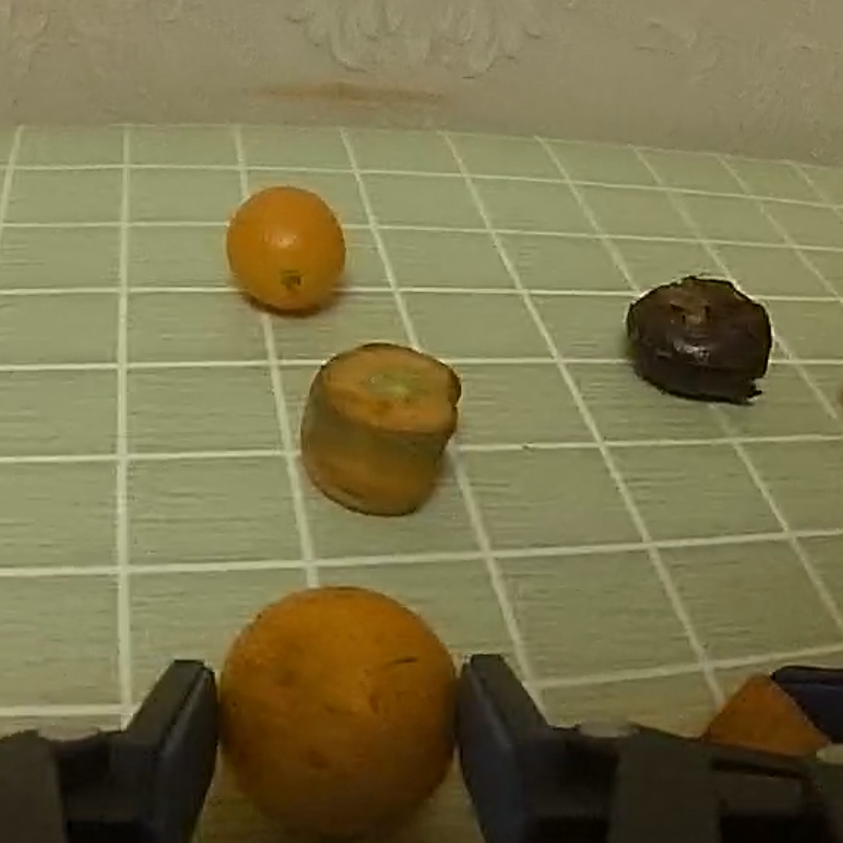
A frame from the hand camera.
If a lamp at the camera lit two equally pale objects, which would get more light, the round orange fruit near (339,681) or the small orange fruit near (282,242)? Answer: the round orange fruit
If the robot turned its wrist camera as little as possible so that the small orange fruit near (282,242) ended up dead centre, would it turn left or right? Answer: left
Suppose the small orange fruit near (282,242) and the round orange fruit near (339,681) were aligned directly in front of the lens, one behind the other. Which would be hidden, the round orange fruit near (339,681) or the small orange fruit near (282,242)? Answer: the small orange fruit
